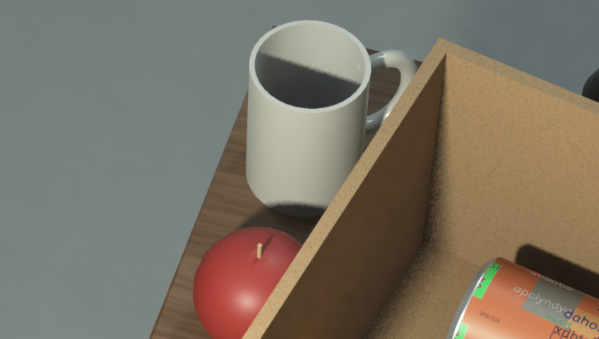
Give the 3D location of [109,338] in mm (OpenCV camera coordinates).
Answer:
(-184, 164, 2435)

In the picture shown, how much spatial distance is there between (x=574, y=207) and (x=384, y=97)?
19.8 centimetres

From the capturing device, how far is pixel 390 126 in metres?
1.293

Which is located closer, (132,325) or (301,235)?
(301,235)

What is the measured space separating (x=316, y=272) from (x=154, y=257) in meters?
1.248

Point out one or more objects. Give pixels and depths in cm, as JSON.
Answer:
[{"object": "mug", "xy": [311, 140], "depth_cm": 141.2}]

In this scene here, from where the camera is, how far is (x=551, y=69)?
2.669m

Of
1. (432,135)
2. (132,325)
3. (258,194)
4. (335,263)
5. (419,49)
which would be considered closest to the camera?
(335,263)

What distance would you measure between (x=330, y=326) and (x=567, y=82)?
1364 millimetres

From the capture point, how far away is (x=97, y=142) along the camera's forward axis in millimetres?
2584

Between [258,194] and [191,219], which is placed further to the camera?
[191,219]

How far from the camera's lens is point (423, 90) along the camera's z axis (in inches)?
51.65

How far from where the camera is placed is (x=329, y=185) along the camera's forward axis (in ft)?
4.754

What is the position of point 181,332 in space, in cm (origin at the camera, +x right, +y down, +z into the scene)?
(-6.6, 9.1, 141.4)

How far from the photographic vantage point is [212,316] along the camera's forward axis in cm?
136.9

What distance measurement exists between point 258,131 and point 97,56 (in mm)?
1246

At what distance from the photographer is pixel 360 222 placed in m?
1.300

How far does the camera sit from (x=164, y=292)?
247.1cm
